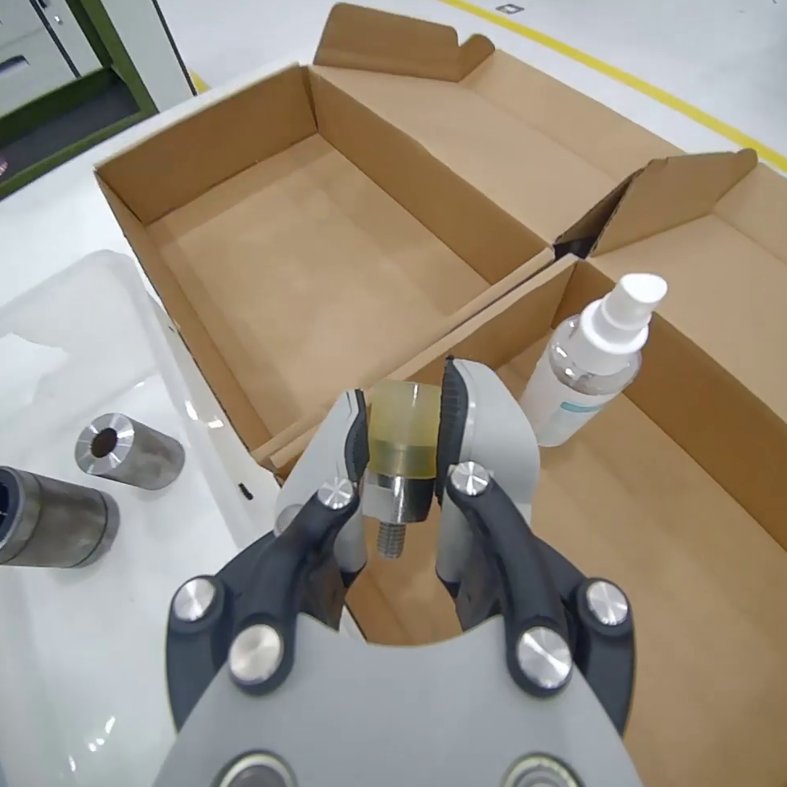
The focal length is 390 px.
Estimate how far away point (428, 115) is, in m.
0.326
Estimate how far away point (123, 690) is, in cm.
21.1
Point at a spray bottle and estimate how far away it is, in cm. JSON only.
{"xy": [590, 370], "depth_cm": 15.8}
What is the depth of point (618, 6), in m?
1.849
